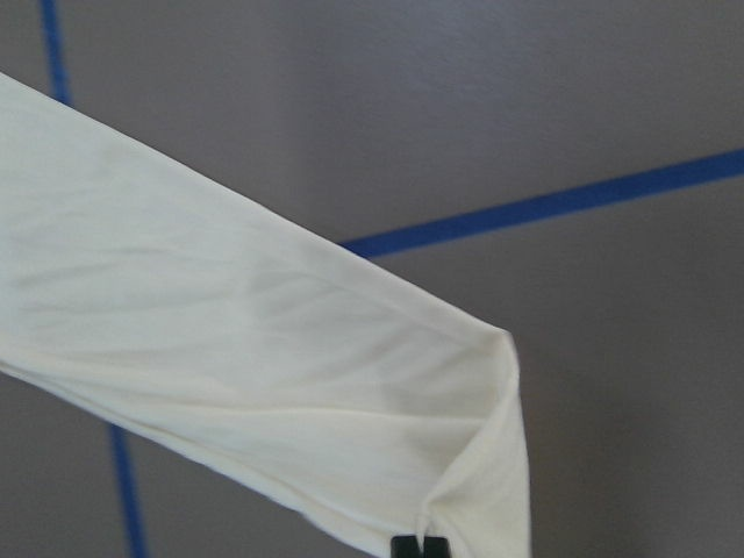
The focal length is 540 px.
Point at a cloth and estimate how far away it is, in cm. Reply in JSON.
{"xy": [166, 305], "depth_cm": 27.5}
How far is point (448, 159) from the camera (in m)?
0.247
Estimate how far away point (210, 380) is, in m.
0.266
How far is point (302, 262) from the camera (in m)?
0.257
